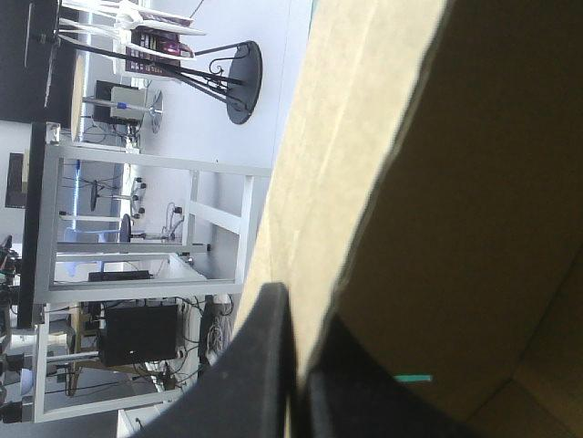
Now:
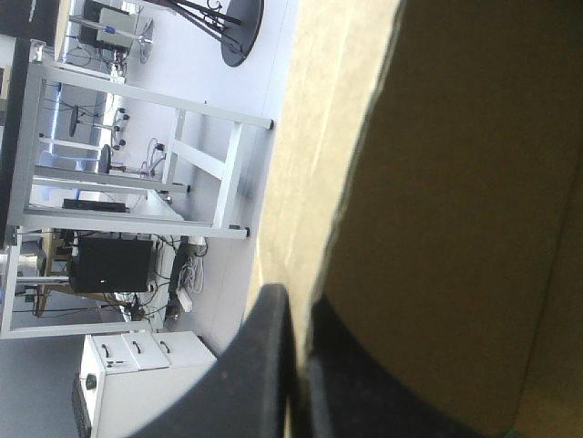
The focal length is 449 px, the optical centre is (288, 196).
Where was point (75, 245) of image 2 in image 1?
[102, 317]
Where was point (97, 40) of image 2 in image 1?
[111, 117]
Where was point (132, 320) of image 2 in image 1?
[165, 390]
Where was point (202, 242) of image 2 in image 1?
[227, 300]
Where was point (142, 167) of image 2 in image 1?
[162, 232]
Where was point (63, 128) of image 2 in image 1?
[84, 203]
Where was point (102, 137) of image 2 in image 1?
[122, 208]
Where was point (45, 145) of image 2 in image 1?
[68, 222]
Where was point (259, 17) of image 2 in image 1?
[259, 76]
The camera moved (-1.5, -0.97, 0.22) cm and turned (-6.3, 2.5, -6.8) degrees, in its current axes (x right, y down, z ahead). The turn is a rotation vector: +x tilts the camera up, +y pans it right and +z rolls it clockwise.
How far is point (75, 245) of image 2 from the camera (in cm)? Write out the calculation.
Same point in image 1: (102, 317)
Lens distortion: small
Corrected for the turn = (102, 317) rotated by (6.3, -2.5, 6.8) degrees = (73, 244)
Shift in x = 73 - 75 = -2 px, too small to triangulate
Depth ≈ 311.9 cm
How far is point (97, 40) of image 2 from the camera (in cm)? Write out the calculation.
Same point in image 1: (111, 117)
Lens distortion: small
Corrected for the turn = (111, 117) rotated by (6.3, -2.5, 6.8) degrees = (97, 40)
Shift in x = 97 - 97 = 0 px, too small to triangulate
Depth ≈ 493.5 cm
